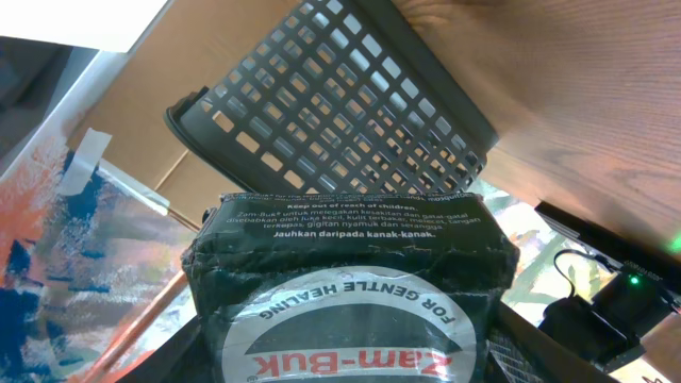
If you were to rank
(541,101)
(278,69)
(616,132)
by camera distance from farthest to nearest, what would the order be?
1. (278,69)
2. (541,101)
3. (616,132)

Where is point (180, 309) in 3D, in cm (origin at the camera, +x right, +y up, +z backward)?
(-47.3, -35.9, -103.4)

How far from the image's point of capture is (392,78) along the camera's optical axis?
414 millimetres

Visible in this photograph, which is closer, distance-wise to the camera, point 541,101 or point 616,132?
point 616,132

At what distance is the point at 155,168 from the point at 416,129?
75.4 cm

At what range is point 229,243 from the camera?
6.6 centimetres

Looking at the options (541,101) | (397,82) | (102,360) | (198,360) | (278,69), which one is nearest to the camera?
(198,360)

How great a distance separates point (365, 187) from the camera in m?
0.453

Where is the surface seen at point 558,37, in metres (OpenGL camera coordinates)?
(0.153, 0.106, -0.237)

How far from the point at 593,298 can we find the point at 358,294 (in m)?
0.542

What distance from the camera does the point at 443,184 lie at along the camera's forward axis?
491 mm

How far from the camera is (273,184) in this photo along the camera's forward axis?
42.4 centimetres

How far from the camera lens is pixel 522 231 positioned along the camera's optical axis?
3.485 ft

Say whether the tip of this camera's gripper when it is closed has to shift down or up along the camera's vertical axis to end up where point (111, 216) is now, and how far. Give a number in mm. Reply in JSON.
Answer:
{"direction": "down", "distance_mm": 38}

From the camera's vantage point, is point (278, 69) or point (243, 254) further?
point (278, 69)

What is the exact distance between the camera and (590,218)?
488mm

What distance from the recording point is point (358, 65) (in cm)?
39.9

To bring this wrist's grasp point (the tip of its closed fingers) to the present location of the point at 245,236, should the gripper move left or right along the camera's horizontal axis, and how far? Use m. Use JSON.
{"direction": "left", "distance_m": 0.018}

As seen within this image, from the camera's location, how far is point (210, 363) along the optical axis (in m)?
0.066

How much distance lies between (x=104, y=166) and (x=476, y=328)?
1.050m

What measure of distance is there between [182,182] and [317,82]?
690 millimetres

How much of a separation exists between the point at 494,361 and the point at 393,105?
15.29 inches

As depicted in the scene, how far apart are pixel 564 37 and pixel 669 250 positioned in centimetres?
30.9

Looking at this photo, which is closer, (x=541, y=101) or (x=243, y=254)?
(x=243, y=254)

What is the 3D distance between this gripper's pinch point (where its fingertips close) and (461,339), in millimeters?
35

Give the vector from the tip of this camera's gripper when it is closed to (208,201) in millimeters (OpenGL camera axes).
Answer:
(-364, 2, -877)

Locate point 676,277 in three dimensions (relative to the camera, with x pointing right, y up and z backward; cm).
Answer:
(38.9, -10.0, -39.3)
